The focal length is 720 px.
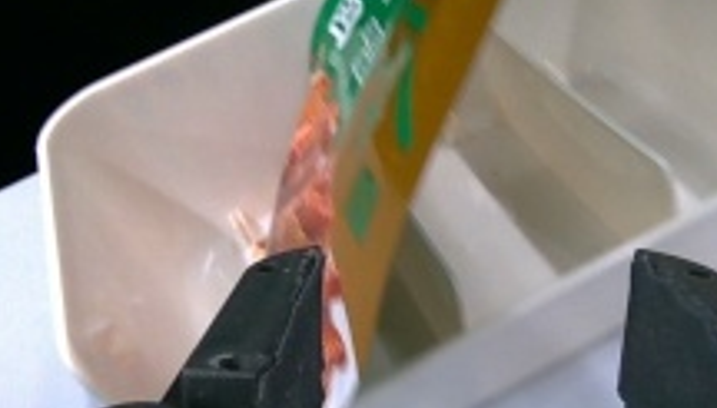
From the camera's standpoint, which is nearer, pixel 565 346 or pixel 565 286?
pixel 565 286

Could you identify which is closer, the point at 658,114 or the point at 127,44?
the point at 658,114

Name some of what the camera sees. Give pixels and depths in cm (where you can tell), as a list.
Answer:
- tray (702,21): 26.0 cm
- packet (399,68)

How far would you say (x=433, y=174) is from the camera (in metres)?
0.315

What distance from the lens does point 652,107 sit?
0.997 feet

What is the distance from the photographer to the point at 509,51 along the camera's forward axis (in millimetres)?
272

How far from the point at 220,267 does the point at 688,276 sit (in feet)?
0.788

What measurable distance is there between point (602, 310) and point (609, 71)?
14.4 centimetres

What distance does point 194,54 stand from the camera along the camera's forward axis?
26.6 centimetres

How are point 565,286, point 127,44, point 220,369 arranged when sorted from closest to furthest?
1. point 220,369
2. point 565,286
3. point 127,44

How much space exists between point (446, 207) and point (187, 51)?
0.117 m

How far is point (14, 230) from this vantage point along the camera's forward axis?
0.382m

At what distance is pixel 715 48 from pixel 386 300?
0.153 m

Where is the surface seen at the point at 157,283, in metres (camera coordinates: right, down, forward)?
(-0.075, 0.030, 0.275)

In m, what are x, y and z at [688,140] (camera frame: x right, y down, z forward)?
(0.132, -0.025, 0.283)

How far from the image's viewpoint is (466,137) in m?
0.321

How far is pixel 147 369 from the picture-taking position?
223mm

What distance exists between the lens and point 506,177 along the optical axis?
11.78 inches
